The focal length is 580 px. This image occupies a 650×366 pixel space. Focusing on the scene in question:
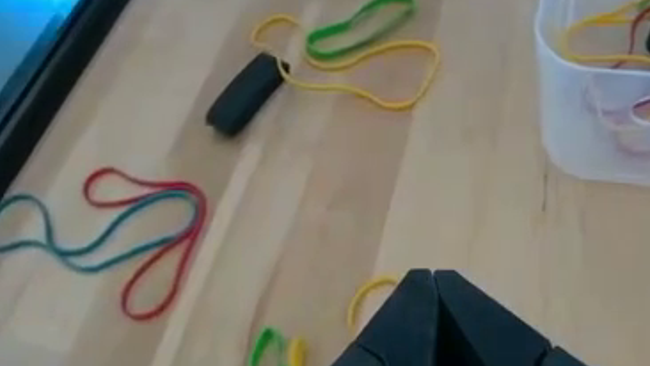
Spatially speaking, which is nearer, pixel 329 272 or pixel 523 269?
pixel 523 269

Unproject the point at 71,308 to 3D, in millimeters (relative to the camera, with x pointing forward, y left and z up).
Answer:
(303, 130, -65)

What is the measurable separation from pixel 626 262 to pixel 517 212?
2.06 inches

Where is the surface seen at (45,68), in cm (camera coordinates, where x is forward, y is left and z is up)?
(39.9, 18.7, 7.7)

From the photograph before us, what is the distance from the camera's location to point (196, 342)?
0.902ft

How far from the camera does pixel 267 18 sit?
1.303ft

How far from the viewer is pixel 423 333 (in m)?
0.08

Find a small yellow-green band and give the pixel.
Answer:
(276,359)

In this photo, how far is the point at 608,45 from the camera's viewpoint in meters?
0.31

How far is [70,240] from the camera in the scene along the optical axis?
32.9 cm

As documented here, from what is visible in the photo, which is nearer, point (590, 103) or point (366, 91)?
point (590, 103)

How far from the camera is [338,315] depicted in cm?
26.5

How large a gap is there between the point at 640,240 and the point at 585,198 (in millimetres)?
31

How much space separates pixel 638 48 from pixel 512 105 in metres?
0.08

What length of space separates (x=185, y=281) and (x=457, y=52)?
0.20 m

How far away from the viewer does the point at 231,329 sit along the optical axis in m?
0.27

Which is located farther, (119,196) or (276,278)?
(119,196)

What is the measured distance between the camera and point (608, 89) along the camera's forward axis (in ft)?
0.70
